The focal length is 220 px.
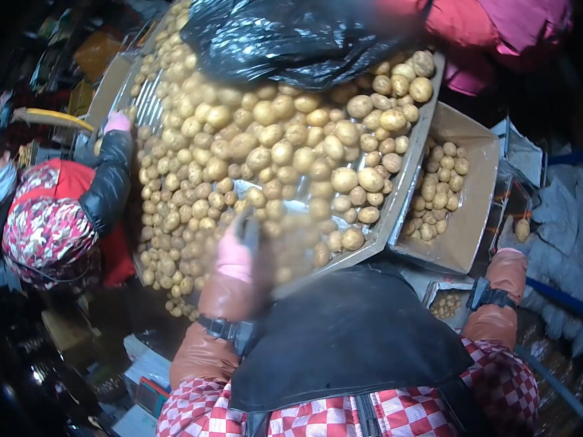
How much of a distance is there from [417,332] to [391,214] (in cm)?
32.0

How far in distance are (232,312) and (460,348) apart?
1.161 feet

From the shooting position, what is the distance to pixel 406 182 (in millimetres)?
458

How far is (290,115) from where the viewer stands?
459 mm

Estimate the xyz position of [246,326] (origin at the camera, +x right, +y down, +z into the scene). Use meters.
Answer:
(-0.082, 0.189, 0.356)

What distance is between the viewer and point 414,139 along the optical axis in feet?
1.47

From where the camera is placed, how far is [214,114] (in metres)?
0.45

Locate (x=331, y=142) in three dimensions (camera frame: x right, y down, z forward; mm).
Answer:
(84, -162, 451)

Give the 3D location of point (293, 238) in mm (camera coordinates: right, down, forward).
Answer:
(5, 48, 541)

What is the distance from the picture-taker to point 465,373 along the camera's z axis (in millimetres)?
124

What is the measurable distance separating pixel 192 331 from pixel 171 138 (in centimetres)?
46.3

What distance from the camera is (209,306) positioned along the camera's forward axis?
36.6 cm

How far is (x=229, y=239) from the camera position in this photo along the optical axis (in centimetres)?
40.6

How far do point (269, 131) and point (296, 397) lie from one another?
47.1 cm

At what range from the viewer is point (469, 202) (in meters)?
0.54

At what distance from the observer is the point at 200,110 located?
1.568 ft
